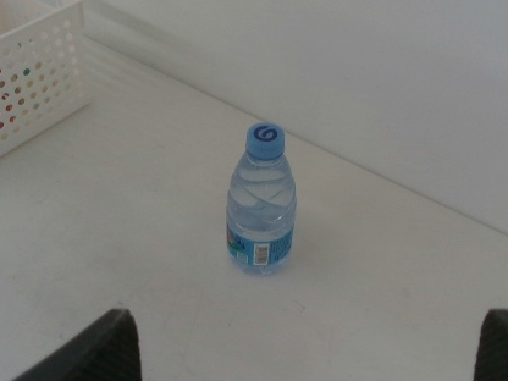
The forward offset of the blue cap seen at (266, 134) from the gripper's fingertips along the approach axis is 33.8 centimetres.
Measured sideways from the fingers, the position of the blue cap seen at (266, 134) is 1.6 centimetres to the left.
